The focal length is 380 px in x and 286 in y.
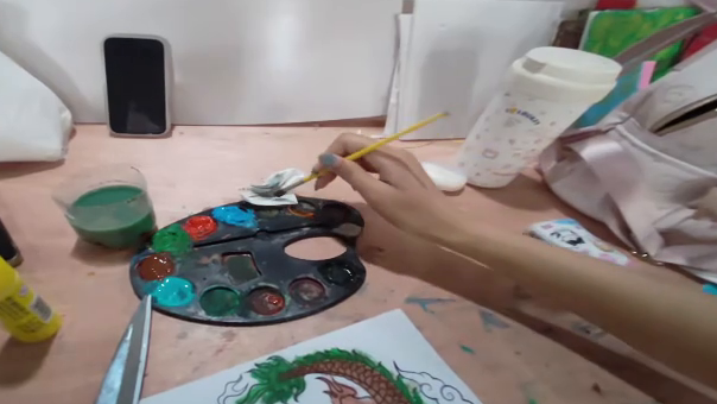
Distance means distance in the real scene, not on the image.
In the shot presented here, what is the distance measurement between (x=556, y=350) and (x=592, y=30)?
1.656ft

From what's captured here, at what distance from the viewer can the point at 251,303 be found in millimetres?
283

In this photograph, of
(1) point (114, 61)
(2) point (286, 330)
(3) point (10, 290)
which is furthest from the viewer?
(1) point (114, 61)

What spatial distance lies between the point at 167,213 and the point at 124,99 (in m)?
0.208

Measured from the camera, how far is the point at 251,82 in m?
0.454

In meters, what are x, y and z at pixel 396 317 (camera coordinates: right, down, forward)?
(0.024, 0.115, 0.313)

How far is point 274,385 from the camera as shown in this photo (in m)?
0.248

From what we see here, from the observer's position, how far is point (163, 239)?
303mm

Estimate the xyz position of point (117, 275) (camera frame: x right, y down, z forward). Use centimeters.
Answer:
(-19.2, 8.0, 27.0)

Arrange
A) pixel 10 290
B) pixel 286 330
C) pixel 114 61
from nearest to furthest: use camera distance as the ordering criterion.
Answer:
pixel 10 290 < pixel 286 330 < pixel 114 61

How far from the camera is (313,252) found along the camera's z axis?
0.338 meters

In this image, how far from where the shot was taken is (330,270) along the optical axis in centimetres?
32.7

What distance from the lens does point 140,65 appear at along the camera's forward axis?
0.376 meters

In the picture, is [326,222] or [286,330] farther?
[326,222]

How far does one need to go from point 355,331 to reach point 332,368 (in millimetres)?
37

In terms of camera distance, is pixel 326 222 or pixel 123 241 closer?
pixel 123 241

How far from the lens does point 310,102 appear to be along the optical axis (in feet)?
1.639

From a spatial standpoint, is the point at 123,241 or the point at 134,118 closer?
the point at 123,241

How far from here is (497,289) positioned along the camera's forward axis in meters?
0.363

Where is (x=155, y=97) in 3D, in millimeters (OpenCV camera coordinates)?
(-243, -168, 399)

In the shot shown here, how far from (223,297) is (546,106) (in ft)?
1.167

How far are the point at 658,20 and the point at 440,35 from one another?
314 mm

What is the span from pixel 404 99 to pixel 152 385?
0.482 meters
